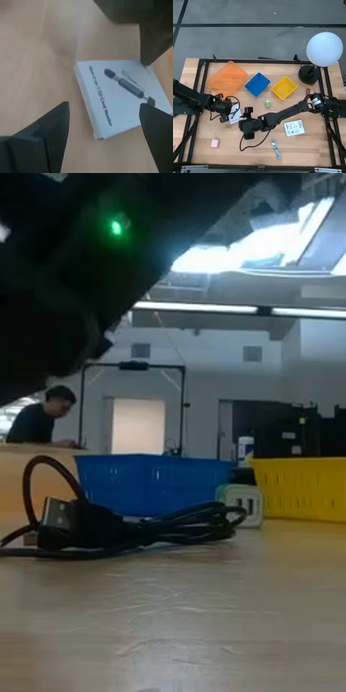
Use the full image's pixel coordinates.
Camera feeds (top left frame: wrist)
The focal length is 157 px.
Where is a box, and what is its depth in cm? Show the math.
Position in the image: (122, 96)
Endpoints: (115, 60), (134, 127)
Size in pixels = √((134 − 115)² + (127 − 60)²) = 70 px
Physical size ≈ 8.2 cm
Distance = focal length × physical size ÷ size in pixels = 157 × 8.2 ÷ 70 = 18.4 cm
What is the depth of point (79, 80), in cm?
17.4
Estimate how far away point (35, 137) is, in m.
0.060
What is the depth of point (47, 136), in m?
0.063
